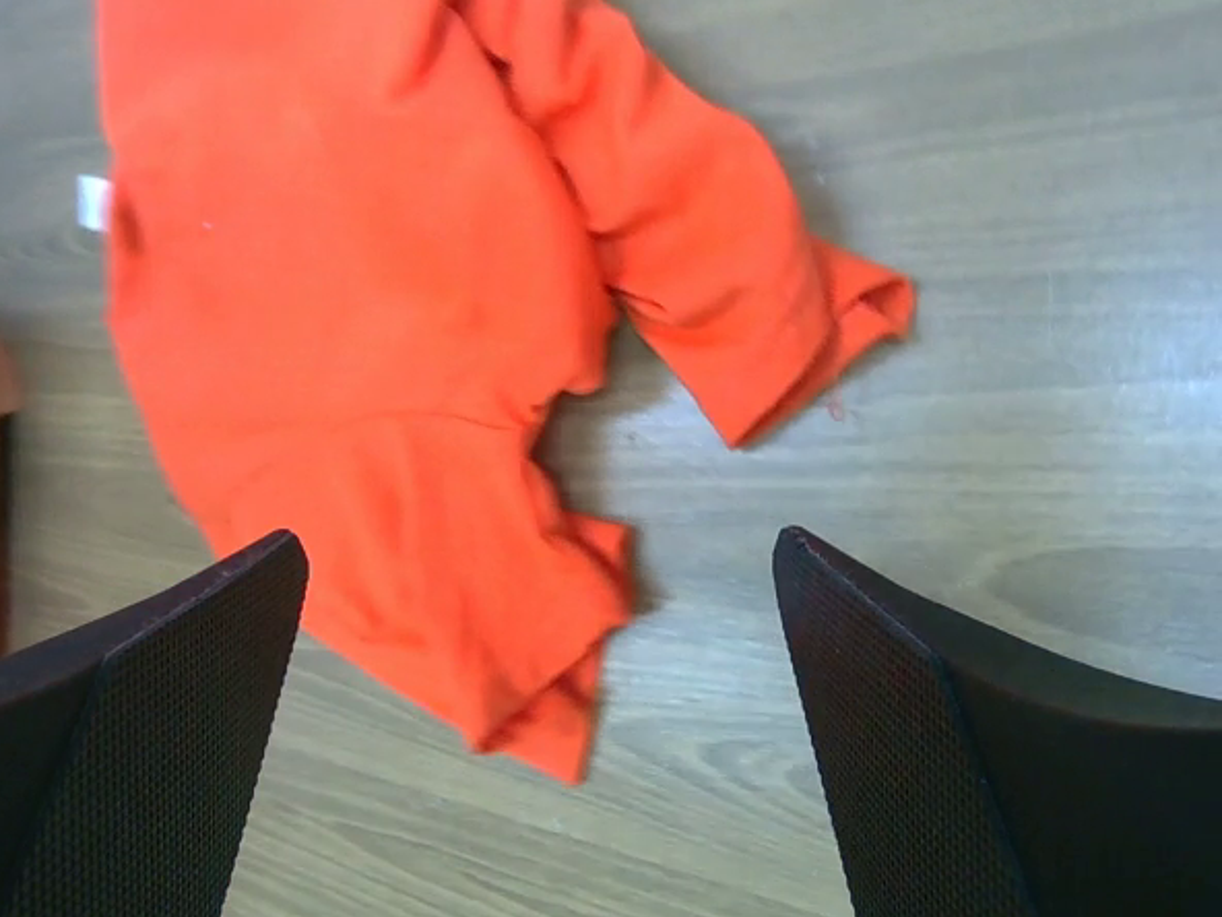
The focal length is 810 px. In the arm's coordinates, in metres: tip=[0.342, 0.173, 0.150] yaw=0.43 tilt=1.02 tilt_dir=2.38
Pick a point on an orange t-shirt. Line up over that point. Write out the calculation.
Orange t-shirt: at (407, 164)
Going straight down, the gripper lands at: (760, 515)
Gap right in the picture ≈ -0.101 m
Gap up in the picture ≈ 0.119 m
Picture right, in the arm's axes = (cos(yaw), sin(yaw)) = (cos(0.43), sin(0.43)) = (0.909, 0.417)
Picture up, in the arm's axes = (-sin(yaw), cos(yaw)) = (-0.417, 0.909)
Move = gap right · picture right + gap up · picture up = -0.101 · (0.909, 0.417) + 0.119 · (-0.417, 0.909) = (-0.141, 0.066) m
Target = tip + move = (0.342, 0.173) + (-0.141, 0.066) = (0.201, 0.239) m
Length of the move = √((-0.141)² + 0.066²) = 0.156 m
Already lined up (within 0.02 m)? 0.156 ≥ 0.02, so no
